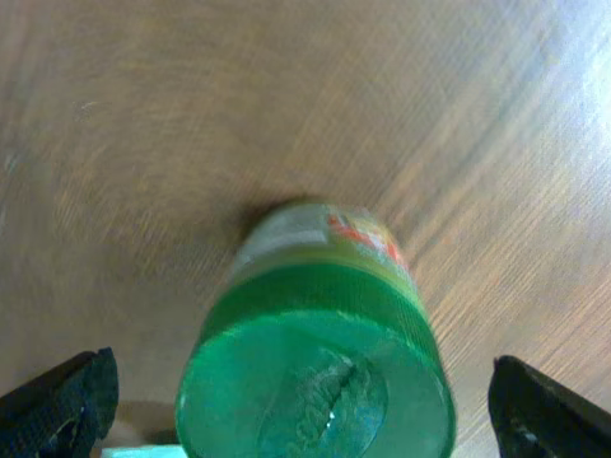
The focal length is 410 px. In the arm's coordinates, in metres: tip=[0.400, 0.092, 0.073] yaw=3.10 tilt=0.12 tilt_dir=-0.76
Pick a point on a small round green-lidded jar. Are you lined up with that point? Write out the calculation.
Small round green-lidded jar: pixel (313, 381)
Where the gripper would land: (290, 378)
Error right in the image ≈ 0.006 m
Error up in the image ≈ 0.001 m
Image right, in the arm's axes = (cos(yaw), sin(yaw)) = (cos(3.10), sin(3.10)) = (-0.999, 0.042)
Image up, in the arm's axes = (-sin(yaw), cos(yaw)) = (-0.042, -0.999)
Move = error right × image right + error up × image up = 0.006 × (-0.999, 0.042) + 0.001 × (-0.042, -0.999) = (-0.006, -0.001) m
Goal = tip + move = (0.400, 0.092) + (-0.006, -0.001) = (0.394, 0.091) m
Length of the move = √((-0.006)² + (-0.001)²) = 0.006 m
Lined up (within 0.02 m)? 0.006 < 0.02, so yes
